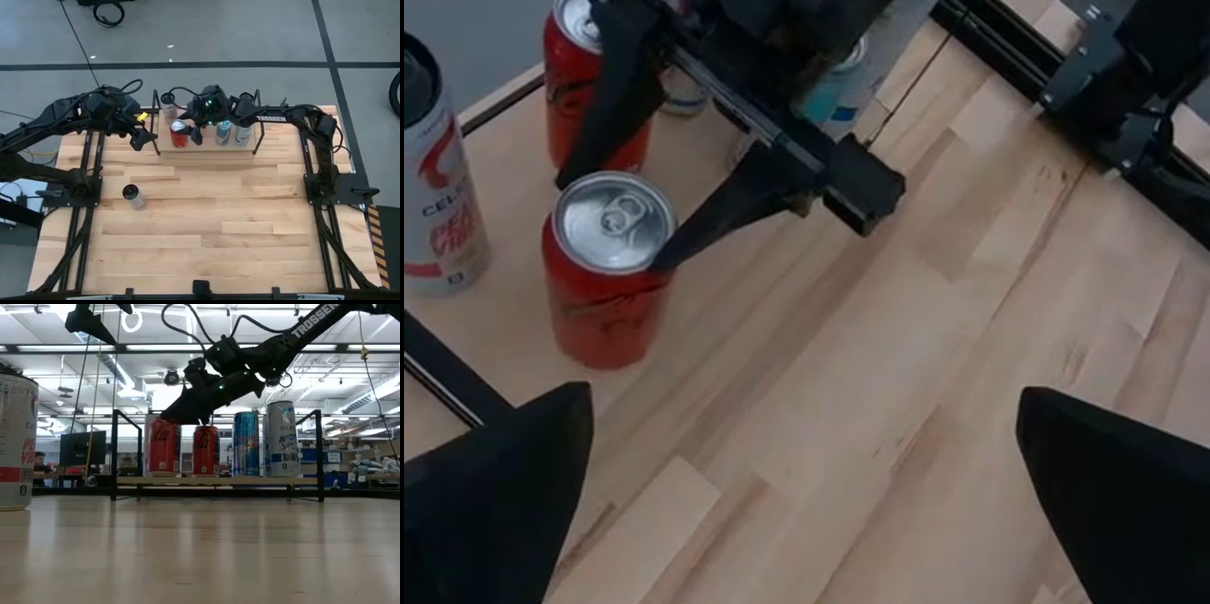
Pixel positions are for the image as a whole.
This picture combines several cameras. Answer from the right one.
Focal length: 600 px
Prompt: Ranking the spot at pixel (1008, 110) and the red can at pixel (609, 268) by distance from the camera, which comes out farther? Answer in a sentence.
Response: The spot at pixel (1008, 110) is more distant.

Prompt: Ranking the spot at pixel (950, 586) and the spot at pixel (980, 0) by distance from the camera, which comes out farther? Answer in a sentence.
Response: The spot at pixel (980, 0) is more distant.

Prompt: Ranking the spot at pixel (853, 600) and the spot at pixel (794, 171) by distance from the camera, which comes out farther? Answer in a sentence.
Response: The spot at pixel (853, 600) is more distant.

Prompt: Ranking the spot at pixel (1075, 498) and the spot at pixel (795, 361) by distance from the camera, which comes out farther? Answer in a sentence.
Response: The spot at pixel (795, 361) is more distant.

